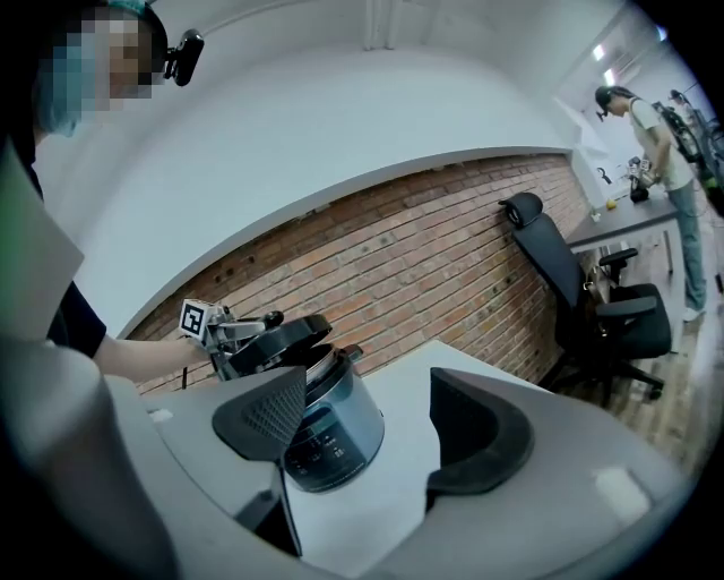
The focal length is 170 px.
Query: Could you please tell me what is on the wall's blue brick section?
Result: The brick section of the wall is actually reddish-brown, not blue, and it looks bare.
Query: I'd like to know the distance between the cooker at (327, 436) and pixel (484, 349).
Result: Best guess: 0.769 m.
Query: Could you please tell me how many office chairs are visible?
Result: One office chair.
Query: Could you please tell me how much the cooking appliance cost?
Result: The photo can't show its price.
